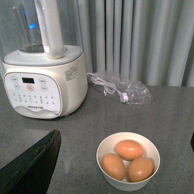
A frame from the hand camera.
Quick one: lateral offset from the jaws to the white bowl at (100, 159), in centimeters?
Left by 2.7 centimeters
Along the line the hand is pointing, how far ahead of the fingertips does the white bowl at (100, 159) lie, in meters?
Around 0.135 meters
